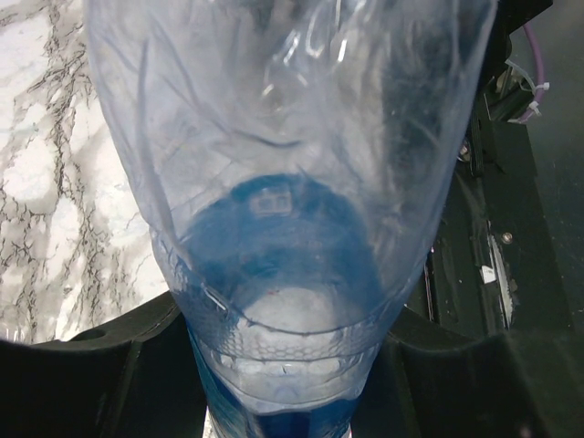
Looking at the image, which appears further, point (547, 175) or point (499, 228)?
point (547, 175)

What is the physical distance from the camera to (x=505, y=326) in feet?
1.016

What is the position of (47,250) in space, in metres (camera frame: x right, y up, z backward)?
(-0.209, -0.023, -0.299)

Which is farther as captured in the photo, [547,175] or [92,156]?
[547,175]

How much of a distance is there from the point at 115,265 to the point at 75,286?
3.4 centimetres

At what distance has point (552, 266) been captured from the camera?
1.089ft

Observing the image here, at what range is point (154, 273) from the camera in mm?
300

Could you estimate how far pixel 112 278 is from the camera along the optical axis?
0.296 m

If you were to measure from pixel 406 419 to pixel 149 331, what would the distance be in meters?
0.054

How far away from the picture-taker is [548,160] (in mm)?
379

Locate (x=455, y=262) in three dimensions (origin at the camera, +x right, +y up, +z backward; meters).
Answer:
(0.150, -0.036, -0.331)

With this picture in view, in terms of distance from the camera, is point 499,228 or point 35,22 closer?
point 499,228

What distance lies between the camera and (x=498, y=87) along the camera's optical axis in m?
0.409

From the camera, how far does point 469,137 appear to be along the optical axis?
0.374 meters

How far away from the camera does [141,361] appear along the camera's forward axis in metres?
0.068

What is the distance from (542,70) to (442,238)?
0.875 feet

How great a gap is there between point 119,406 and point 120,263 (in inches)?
10.50
